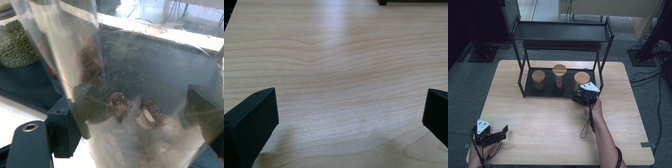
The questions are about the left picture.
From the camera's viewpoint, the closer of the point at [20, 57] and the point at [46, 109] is the point at [46, 109].
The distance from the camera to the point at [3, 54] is 221 mm.
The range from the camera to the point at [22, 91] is 208 mm.
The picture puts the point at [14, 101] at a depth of 208 mm.
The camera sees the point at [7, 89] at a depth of 211 mm.
